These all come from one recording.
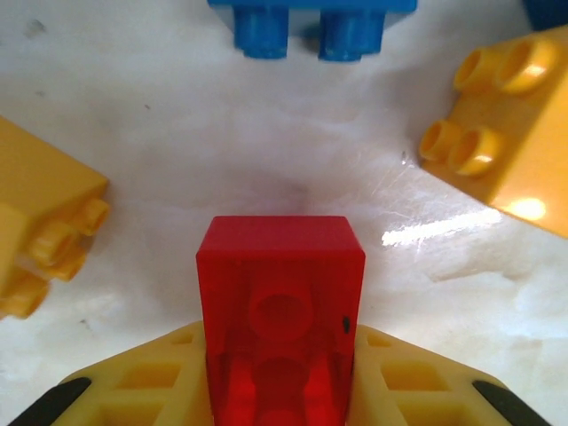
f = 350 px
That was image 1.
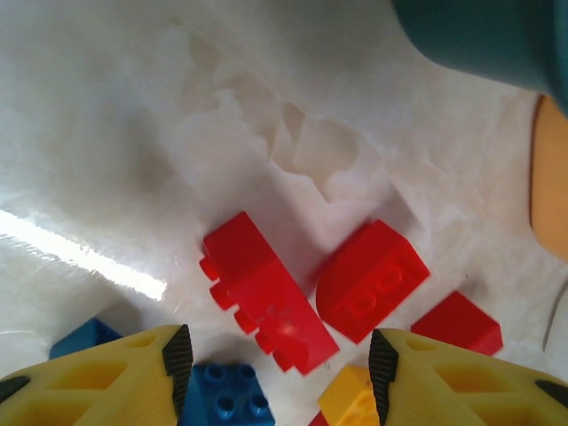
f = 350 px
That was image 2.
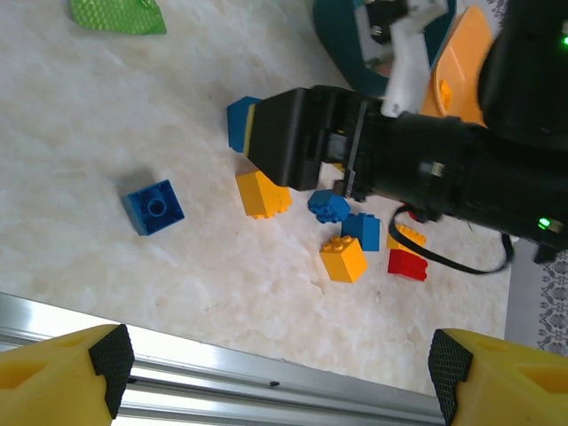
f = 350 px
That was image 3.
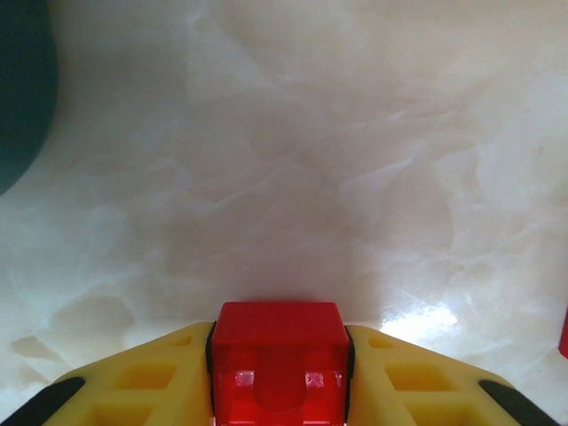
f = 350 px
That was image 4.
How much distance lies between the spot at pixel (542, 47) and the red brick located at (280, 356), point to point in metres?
0.100 m.
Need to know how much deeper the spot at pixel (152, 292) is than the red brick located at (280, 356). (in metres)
0.023 m.
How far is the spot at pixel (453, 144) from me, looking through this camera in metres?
0.092 m.
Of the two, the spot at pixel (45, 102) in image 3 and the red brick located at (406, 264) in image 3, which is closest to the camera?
The spot at pixel (45, 102) in image 3.
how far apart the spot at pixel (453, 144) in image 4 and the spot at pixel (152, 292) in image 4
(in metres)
0.094 m.
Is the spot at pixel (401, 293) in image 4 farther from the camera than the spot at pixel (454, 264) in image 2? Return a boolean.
False
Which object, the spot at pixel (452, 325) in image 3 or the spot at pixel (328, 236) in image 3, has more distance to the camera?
The spot at pixel (452, 325) in image 3.
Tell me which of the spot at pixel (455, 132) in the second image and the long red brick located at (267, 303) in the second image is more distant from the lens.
The spot at pixel (455, 132) in the second image.
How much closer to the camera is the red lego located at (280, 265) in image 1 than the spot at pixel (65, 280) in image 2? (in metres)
0.049 m.
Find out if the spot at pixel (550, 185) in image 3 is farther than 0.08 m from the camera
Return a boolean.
True
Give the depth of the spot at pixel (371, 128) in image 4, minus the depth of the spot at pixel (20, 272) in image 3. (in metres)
-0.126 m.
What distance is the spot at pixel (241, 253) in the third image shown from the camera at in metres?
0.322 m.
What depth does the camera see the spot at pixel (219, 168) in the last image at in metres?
0.094 m.
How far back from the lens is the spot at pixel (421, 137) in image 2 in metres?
0.150 m.
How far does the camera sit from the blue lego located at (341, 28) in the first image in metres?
0.056 m.
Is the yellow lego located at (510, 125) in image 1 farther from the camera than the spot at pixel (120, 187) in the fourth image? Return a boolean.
False
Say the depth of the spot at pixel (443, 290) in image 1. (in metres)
0.102 m.
